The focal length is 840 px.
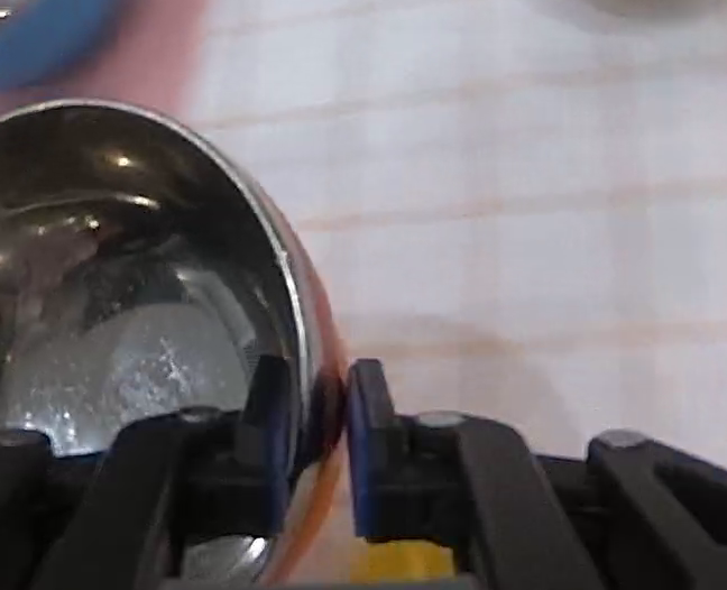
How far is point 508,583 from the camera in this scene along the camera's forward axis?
6.6 cm

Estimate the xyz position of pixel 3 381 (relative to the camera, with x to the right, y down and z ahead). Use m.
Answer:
(-0.086, 0.023, 0.189)

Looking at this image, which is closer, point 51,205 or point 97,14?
point 51,205

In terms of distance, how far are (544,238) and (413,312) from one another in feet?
0.162

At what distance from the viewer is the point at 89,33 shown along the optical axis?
0.344 m

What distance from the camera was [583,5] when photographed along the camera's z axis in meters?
0.298

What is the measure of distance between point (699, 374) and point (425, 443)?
16.7cm

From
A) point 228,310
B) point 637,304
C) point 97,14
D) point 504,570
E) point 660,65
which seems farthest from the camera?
point 97,14

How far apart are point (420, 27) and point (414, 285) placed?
0.108 metres

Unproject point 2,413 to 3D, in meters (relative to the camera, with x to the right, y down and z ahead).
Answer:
(-0.085, 0.030, 0.187)

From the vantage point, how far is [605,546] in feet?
0.275

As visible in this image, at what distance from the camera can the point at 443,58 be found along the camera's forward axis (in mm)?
309

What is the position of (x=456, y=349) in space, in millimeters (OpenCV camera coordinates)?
(29, 18, 268)

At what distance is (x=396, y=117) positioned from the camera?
0.306 m

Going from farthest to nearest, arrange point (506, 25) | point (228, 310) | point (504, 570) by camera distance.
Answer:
point (506, 25) > point (228, 310) > point (504, 570)

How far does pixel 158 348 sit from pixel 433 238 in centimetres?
12.6

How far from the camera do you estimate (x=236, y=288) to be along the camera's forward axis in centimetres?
18.0

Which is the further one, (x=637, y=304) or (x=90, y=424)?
(x=637, y=304)

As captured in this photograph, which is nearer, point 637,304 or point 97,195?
point 97,195

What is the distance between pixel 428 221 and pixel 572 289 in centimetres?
5.6

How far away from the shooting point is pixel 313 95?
0.322 metres

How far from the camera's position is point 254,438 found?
10.3 cm

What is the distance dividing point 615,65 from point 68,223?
199mm
